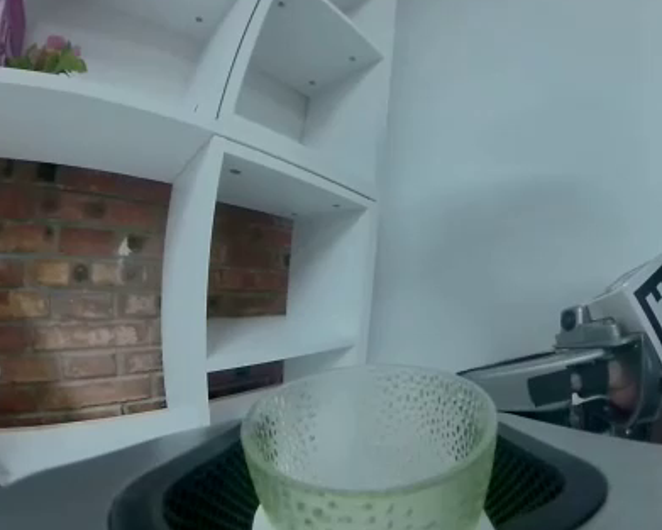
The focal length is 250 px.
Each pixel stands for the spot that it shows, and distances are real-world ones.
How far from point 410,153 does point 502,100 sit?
238 mm

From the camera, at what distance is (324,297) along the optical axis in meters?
0.506

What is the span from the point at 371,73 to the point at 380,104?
8.9 centimetres

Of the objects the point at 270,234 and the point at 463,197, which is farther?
the point at 270,234

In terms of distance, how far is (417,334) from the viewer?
1.697 ft

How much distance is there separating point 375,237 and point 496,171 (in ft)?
0.933

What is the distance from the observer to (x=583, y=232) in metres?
0.321

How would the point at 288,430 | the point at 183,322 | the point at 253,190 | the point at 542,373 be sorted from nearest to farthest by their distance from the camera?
the point at 288,430, the point at 542,373, the point at 183,322, the point at 253,190

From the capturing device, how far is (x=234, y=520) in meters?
0.061

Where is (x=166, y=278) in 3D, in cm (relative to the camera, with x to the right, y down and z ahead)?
(-26.3, 1.6, 38.0)

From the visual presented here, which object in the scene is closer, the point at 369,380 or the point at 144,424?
the point at 369,380

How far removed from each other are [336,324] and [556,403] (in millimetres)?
389

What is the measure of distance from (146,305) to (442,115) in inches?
30.05

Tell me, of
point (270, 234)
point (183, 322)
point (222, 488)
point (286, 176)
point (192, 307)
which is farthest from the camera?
point (270, 234)

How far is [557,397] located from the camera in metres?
0.111

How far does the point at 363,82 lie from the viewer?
49.6 centimetres

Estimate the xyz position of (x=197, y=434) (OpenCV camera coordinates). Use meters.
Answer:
(-0.049, 0.058, 0.075)

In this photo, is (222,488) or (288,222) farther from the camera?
(288,222)

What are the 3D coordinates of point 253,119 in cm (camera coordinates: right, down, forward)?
(-17.6, -32.3, 53.4)

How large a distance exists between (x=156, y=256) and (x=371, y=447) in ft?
1.794

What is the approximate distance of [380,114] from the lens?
1.537ft

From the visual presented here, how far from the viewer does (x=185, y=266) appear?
0.292 meters

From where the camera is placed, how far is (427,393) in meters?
0.090
